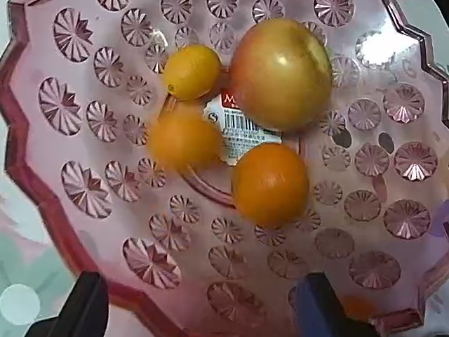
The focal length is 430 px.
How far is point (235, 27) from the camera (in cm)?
28.1
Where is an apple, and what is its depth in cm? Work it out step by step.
Position in the image: (278, 67)
Endpoints: (243, 38), (320, 115)
Size in pixels = sqrt((320 - 243)^2 + (115 - 38)^2) = 109 px
Real size ≈ 6.1 cm
Distance = focal length * real size / size in pixels = 430 * 6.1 / 109 = 24.1 cm
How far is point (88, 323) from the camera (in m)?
0.097
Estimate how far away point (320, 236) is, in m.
0.240
